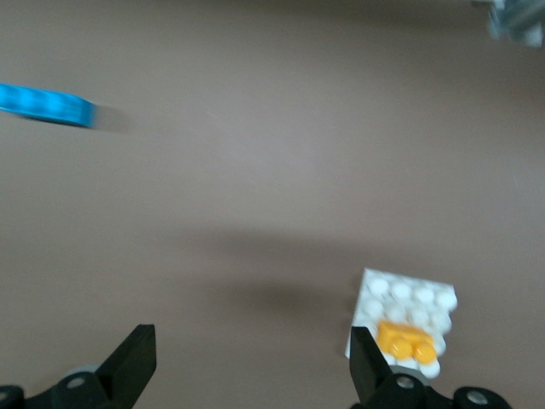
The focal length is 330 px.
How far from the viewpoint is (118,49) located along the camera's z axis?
43.0 centimetres

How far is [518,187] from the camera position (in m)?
0.455

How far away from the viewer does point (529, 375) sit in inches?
18.73

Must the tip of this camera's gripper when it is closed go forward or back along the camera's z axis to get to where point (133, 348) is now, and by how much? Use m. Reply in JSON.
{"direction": "back", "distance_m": 0.038}

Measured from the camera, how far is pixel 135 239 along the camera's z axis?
0.447m

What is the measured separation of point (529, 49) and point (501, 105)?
0.264 feet

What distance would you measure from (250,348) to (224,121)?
31.6cm

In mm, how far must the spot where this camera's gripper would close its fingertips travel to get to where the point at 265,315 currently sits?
309

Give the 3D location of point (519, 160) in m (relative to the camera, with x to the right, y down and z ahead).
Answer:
(0.339, -0.066, 0.453)

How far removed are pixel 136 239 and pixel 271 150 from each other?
0.219 metres

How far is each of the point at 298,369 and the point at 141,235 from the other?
28.8 centimetres

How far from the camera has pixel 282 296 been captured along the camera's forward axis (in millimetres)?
459

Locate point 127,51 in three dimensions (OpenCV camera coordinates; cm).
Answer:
(-19.4, -20.6, 43.0)

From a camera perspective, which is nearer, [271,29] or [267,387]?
[271,29]

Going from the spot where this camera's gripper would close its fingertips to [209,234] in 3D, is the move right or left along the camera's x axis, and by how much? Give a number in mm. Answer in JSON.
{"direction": "left", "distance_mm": 80}

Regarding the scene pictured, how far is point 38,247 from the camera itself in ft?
1.461

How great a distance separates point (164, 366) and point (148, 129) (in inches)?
12.99

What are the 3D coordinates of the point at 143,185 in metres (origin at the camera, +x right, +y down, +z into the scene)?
(-0.177, -0.031, 0.443)

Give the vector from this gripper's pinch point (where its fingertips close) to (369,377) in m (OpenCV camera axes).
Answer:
(0.045, -0.001, -0.045)

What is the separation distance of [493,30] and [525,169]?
19.3 centimetres

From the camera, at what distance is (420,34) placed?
0.438 meters

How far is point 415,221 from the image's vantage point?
0.456 meters

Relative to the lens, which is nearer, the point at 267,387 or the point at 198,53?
the point at 198,53

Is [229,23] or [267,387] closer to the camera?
[229,23]

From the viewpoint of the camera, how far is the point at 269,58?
0.436 metres
